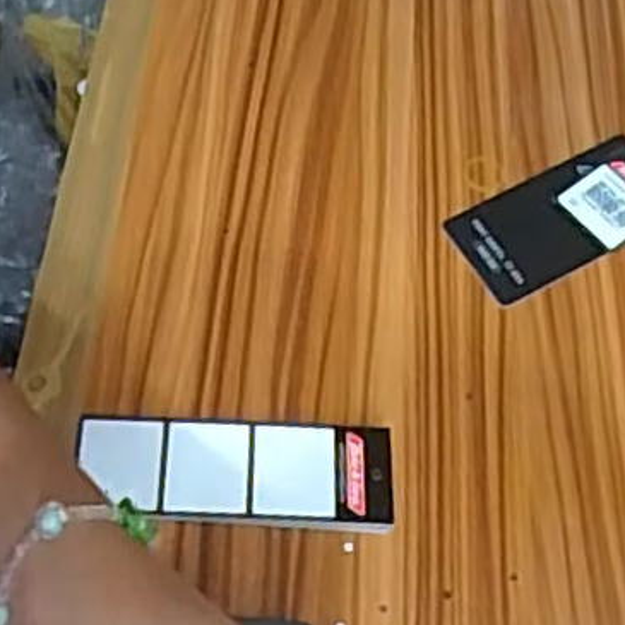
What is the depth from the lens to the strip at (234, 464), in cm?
40.9
